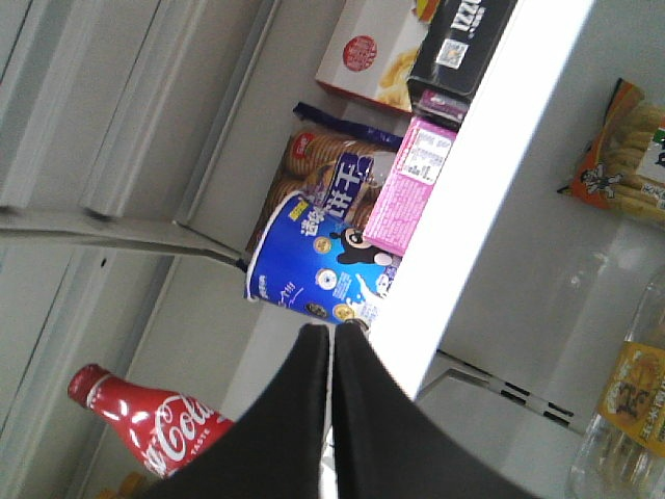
**Tell me the distance between the camera and the spot at pixel (220, 429).
A) 20.8 centimetres
B) 7.5 centimetres
C) 12.5 centimetres
D) 34.8 centimetres**
D) 34.8 centimetres

**Tell me the distance between the camera and the spot at pixel (220, 427).
A) 17.8 centimetres
B) 9.1 centimetres
C) 34.9 centimetres**
C) 34.9 centimetres

**Tell me the distance between the camera and the spot at pixel (301, 267).
A) 60.4 centimetres
B) 14.5 centimetres
C) 23.3 centimetres
D) 37.5 centimetres**
D) 37.5 centimetres

**Tell me the distance between the camera and the spot at pixel (214, 335).
A) 25.5 centimetres
B) 64.0 centimetres
C) 40.4 centimetres
D) 101.3 centimetres**
B) 64.0 centimetres

